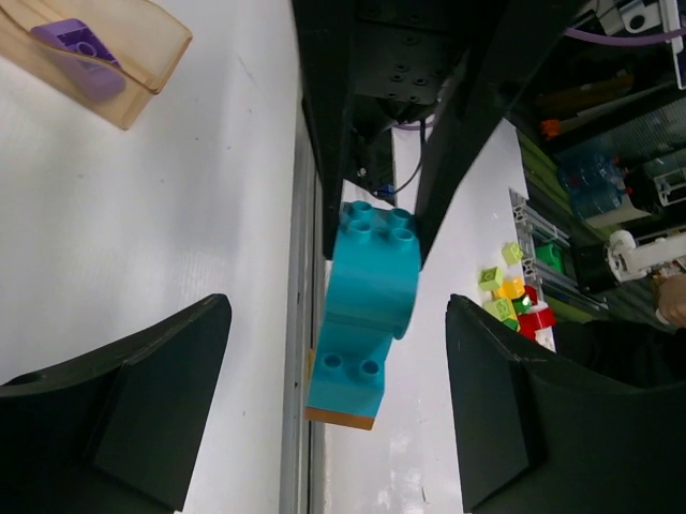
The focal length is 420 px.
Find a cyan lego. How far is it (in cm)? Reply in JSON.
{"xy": [377, 261], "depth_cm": 15.6}
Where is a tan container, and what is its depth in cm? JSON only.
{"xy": [146, 40], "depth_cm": 35.2}
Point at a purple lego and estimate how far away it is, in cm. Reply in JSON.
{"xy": [101, 82], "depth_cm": 31.6}
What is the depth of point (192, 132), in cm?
39.5
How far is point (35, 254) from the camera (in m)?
0.282
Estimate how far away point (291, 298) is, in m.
0.421
